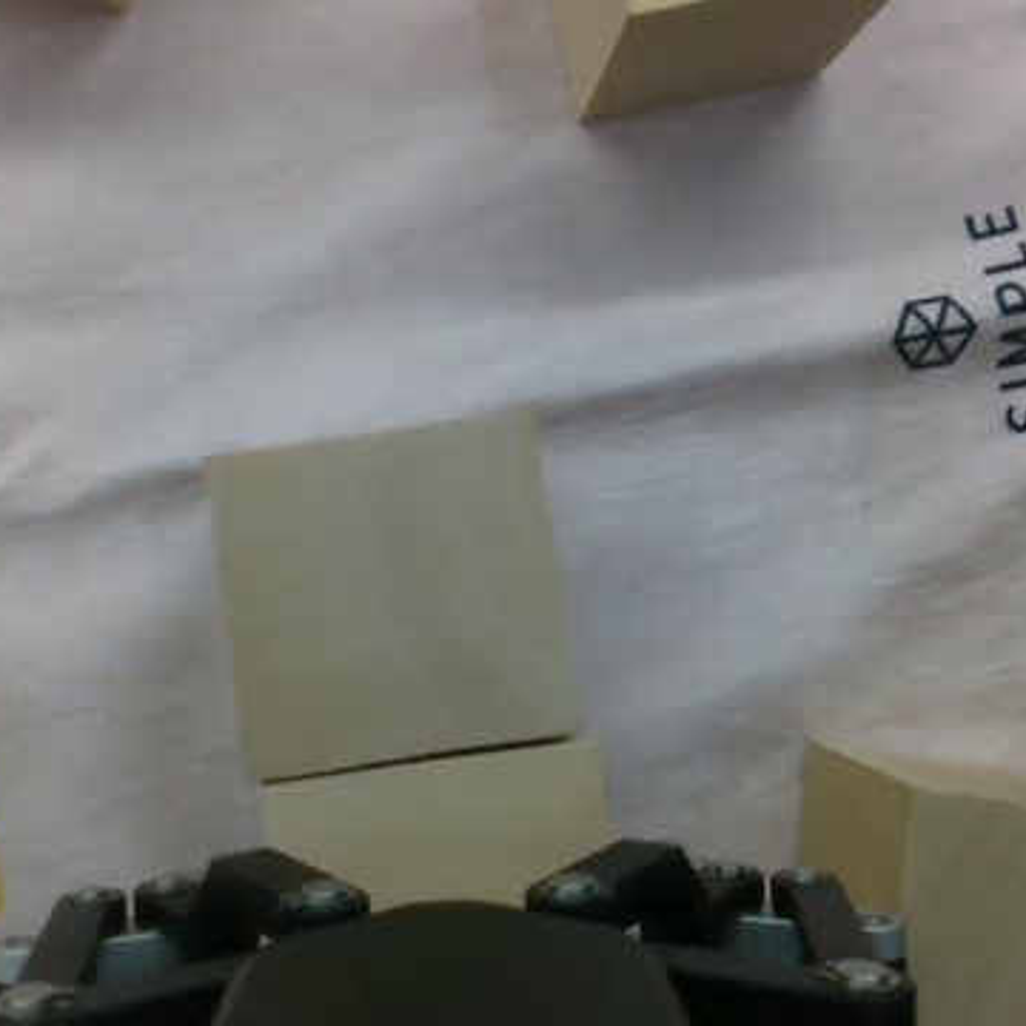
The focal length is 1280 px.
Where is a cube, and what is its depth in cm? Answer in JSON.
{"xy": [383, 528], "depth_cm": 22.6}
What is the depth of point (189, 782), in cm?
28.0
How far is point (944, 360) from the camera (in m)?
0.292
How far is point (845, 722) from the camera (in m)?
0.290
